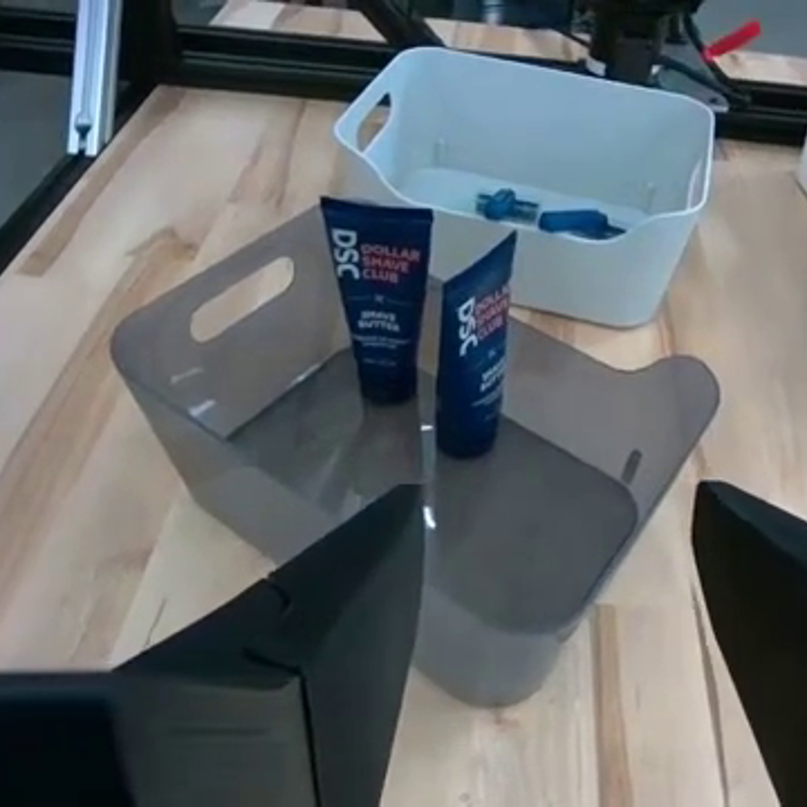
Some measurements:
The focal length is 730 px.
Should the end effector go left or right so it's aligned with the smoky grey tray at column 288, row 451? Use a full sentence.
To bring the tool in line with the smoky grey tray at column 288, row 451, nudge it left.
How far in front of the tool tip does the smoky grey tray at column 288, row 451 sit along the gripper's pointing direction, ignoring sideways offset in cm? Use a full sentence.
The approach depth from the fingertips to the smoky grey tray at column 288, row 451 is about 20.4 centimetres.
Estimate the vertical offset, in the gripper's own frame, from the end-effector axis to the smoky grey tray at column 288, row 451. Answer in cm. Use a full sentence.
In gripper coordinates, the vertical correction needed to align with the smoky grey tray at column 288, row 451 is 8.3 centimetres down.
